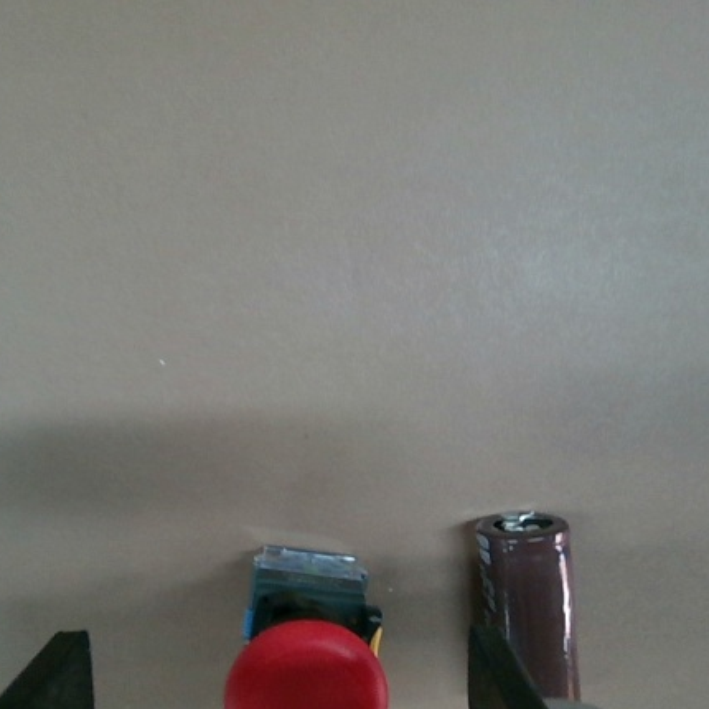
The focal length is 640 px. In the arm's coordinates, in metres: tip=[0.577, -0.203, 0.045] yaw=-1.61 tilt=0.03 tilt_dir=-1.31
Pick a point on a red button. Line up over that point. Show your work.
Red button: at (304, 698)
Where the gripper would land: (283, 642)
Error right in the picture ~ 0.005 m
Error up in the picture ~ -0.009 m
Picture right, in the arm's axes = (cos(yaw), sin(yaw)) = (cos(-1.61), sin(-1.61)) = (-0.039, -0.999)
Picture up, in the arm's axes = (-sin(yaw), cos(yaw)) = (0.999, -0.039)
Move = error right * picture right + error up * picture up = 0.005 * (-0.039, -0.999) + (-0.009) * (0.999, -0.039) = (-0.009, -0.005) m
New position = tip + move = (0.577, -0.203) + (-0.009, -0.005) = (0.568, -0.208) m
Length of the move = sqrt((-0.009)**2 + (-0.005)**2) = 0.010 m
Lined up to begin with (within 0.02 m)? 0.010 < 0.02, so yes
